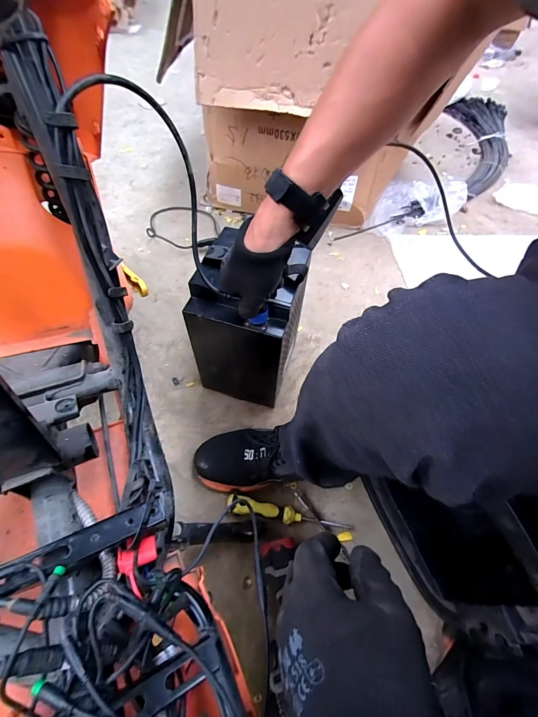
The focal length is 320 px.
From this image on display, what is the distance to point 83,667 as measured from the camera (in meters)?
0.225

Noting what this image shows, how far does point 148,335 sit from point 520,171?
1510 millimetres

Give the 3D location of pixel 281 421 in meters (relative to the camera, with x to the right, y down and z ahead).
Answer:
(0.025, 0.125, 0.626)

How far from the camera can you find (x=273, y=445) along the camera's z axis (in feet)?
1.591

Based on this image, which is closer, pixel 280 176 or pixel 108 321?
pixel 280 176

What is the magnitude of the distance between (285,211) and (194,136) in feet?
4.423

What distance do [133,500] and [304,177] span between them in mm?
356

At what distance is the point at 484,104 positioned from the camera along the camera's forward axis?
1.502 m

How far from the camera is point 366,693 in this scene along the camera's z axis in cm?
14.9

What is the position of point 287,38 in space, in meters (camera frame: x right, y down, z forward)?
(0.038, -0.653, 0.648)

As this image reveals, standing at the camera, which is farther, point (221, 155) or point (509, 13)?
point (221, 155)

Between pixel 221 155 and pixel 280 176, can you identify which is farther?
pixel 221 155

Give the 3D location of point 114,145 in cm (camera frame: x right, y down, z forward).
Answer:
(-61.0, -84.2, 125.5)

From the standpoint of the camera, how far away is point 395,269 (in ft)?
2.915

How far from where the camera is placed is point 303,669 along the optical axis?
0.170 m

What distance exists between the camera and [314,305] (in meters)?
0.797

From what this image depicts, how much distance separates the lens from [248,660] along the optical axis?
1.411 feet

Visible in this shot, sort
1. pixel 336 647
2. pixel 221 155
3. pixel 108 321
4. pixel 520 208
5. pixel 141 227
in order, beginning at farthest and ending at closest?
1. pixel 520 208
2. pixel 141 227
3. pixel 221 155
4. pixel 108 321
5. pixel 336 647

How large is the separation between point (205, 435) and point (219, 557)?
0.664ft

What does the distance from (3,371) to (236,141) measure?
0.782 m

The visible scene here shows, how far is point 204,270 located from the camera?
470 mm

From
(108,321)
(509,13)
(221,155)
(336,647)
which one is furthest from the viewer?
(221,155)

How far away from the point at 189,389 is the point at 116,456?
263mm
